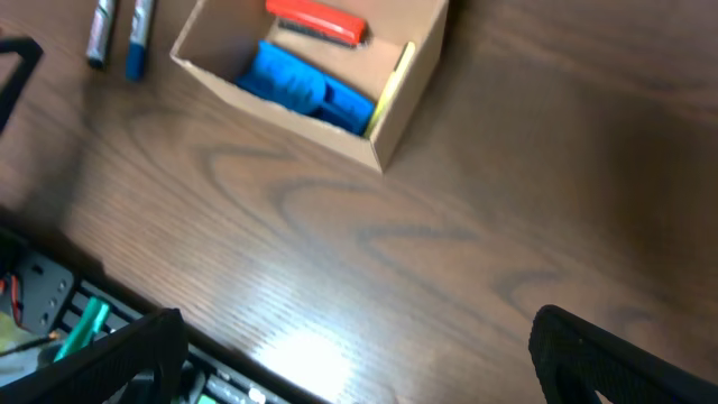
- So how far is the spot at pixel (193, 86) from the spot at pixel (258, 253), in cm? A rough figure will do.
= 20
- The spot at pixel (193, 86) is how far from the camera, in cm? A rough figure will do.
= 41
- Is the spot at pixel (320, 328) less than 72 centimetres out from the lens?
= Yep
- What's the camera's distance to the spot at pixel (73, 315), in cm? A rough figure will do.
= 37
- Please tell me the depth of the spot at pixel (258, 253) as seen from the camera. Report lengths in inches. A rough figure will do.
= 15
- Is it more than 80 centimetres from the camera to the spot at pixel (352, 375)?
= Nope
